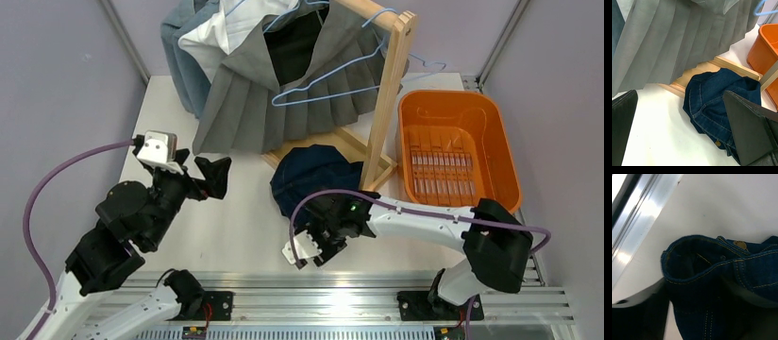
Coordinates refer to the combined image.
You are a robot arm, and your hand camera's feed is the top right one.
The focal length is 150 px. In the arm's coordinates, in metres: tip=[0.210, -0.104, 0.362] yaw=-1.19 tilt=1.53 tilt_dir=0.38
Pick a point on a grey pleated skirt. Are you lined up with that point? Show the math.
Grey pleated skirt: pixel (675, 40)
Where the gripper would land, going straight down: (666, 156)
Error right in the image ≈ -0.005 m, after correcting for the viewing angle (in raw pixels, the point is right of the landing spot)
Error up in the image ≈ 0.224 m
Image right, in the arm's axes = (cos(yaw), sin(yaw)) = (cos(-1.19), sin(-1.19)) = (0.372, -0.928)
Image up, in the arm's axes = (-sin(yaw), cos(yaw)) = (0.928, 0.372)
Move = error right · image right + error up · image up = -0.005 · (0.372, -0.928) + 0.224 · (0.928, 0.372) = (0.206, 0.088) m
Target = tip + move = (0.210, -0.104) + (0.206, 0.088) = (0.416, -0.016) m
Distance to move = √(0.206² + 0.088²) = 0.224 m
Lined up (within 0.02 m)? 0.224 ≥ 0.02, so no
